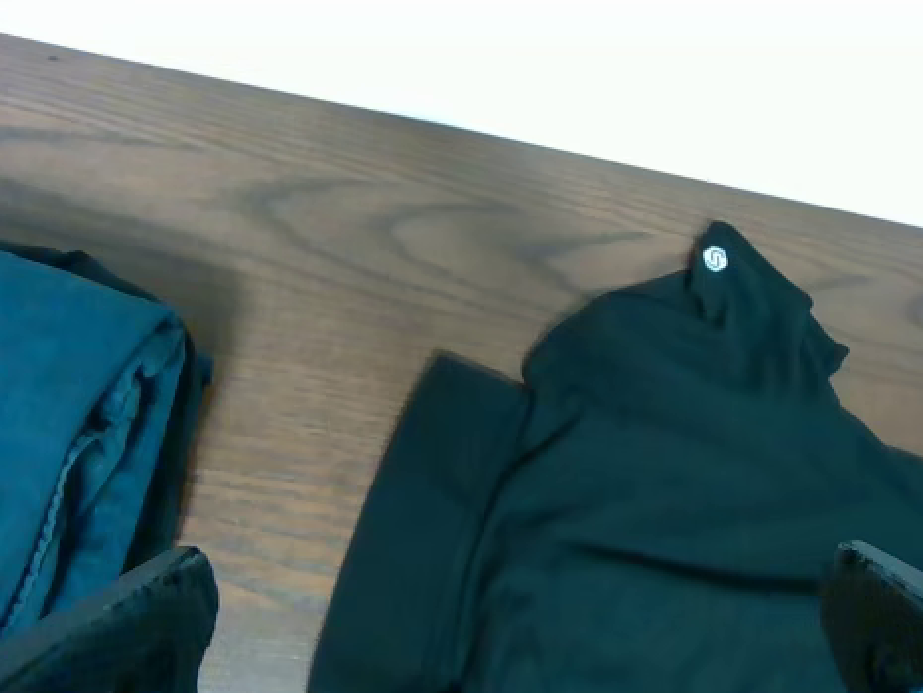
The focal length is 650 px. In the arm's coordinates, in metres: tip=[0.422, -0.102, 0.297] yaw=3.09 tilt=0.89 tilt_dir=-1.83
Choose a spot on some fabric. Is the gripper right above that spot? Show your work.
Fabric: at (620, 501)
Where the gripper would land: (381, 612)
Error right in the picture ≈ 0.147 m
Error up in the picture ≈ 0.071 m
Picture right, in the arm's axes = (cos(yaw), sin(yaw)) = (cos(3.09), sin(3.09)) = (-0.999, 0.052)
Picture up, in the arm's axes = (-sin(yaw), cos(yaw)) = (-0.052, -0.999)
Move = error right × picture right + error up × picture up = 0.147 × (-0.999, 0.052) + 0.071 × (-0.052, -0.999) = (-0.151, -0.063) m
Goal = tip + move = (0.422, -0.102) + (-0.151, -0.063) = (0.271, -0.165) m
Distance to move = √((-0.151)² + (-0.063)²) = 0.164 m
Lined up (within 0.02 m)? 0.164 ≥ 0.02, so no
